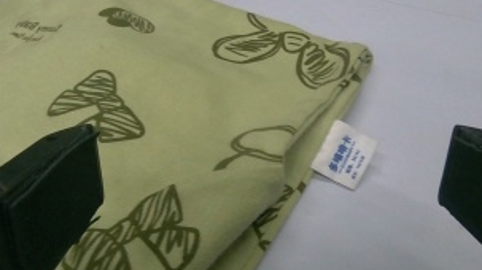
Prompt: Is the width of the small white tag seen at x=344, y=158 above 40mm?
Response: Nope

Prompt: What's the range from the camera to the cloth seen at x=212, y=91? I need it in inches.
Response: The camera is 6.3in from the cloth seen at x=212, y=91.

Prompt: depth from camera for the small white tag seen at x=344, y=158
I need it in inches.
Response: 6.4in, roughly.

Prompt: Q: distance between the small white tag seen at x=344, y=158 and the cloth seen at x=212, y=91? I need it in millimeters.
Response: It's about 69mm.

